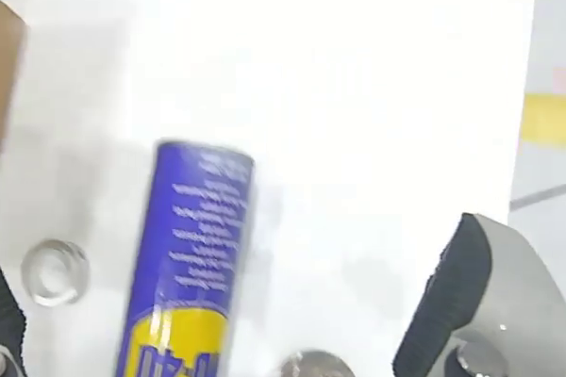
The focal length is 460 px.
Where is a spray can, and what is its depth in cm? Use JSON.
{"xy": [181, 290], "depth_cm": 26.2}
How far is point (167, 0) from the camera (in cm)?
35.4
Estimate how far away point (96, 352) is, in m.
0.327
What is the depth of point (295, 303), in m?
0.306
